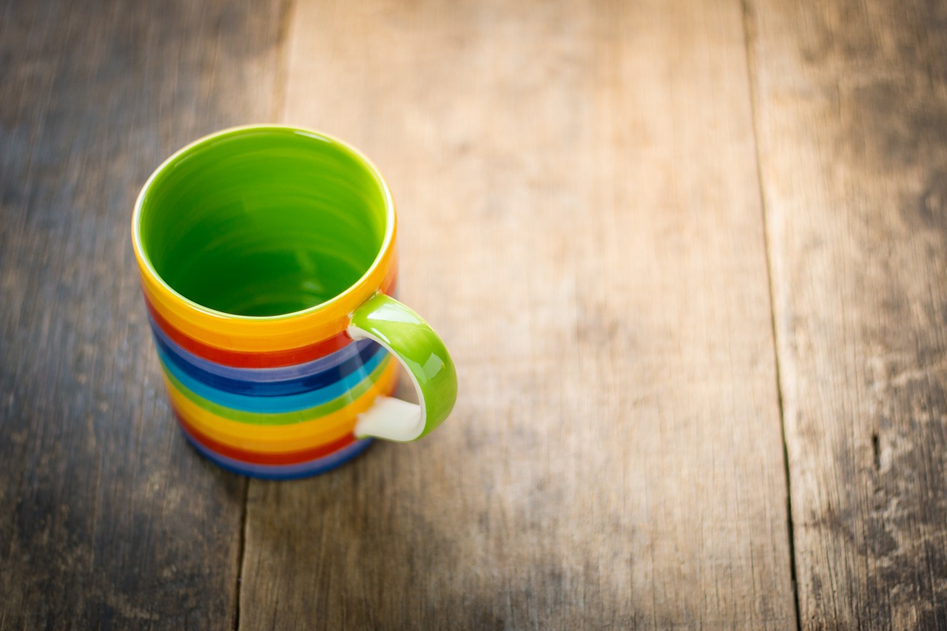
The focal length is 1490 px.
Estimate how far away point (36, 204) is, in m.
0.573
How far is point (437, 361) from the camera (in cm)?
44.7
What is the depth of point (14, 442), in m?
0.515
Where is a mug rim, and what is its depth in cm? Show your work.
Pixel: (242, 132)
Edge pixels: (132, 232), (393, 211)
Size in the image = √((393 - 132)² + (232 - 211)²) = 262 px
Real size ≈ 8.1 cm
Depth = focal length × real size / size in the image = 1490 × 8.1 / 262 = 46.1 cm
